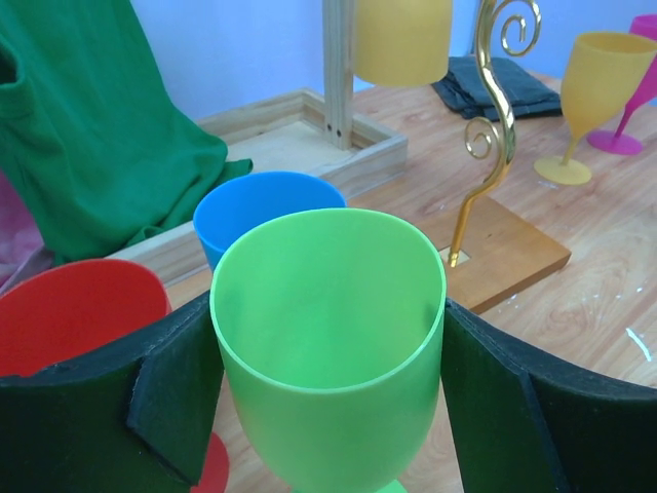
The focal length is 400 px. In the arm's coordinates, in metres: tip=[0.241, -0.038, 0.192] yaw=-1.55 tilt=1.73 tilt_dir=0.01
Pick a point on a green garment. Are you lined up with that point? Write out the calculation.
Green garment: at (110, 168)
Where the gripper would land if it went straight down: (338, 374)
Error right in the picture ~ -0.223 m
Error up in the picture ~ 0.236 m
Picture right, in the arm's axes = (cos(yaw), sin(yaw)) = (cos(-1.55), sin(-1.55)) = (0.021, -1.000)
Picture up, in the arm's axes = (-sin(yaw), cos(yaw)) = (1.000, 0.021)
Move = error right * picture right + error up * picture up = -0.223 * (0.021, -1.000) + 0.236 * (1.000, 0.021) = (0.231, 0.228) m
Goal = tip + move = (0.241, -0.038) + (0.231, 0.228) = (0.472, 0.190) m
Distance to move = sqrt(0.231**2 + 0.228**2) = 0.325 m
Lined up (within 0.02 m)? 0.325 >= 0.02, so no
